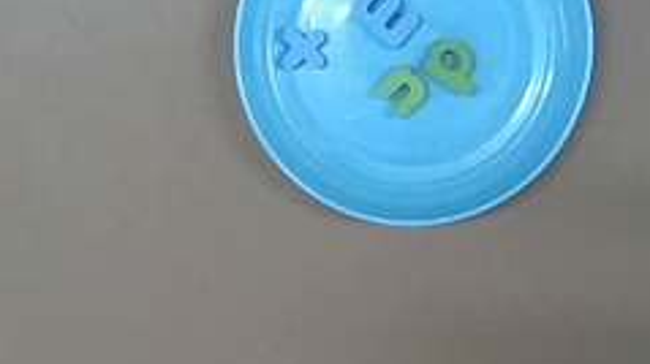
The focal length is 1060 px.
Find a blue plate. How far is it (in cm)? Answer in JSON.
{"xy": [412, 31], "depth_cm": 60.2}
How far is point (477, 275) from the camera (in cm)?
63.1
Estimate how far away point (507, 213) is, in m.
0.624
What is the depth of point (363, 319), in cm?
63.7
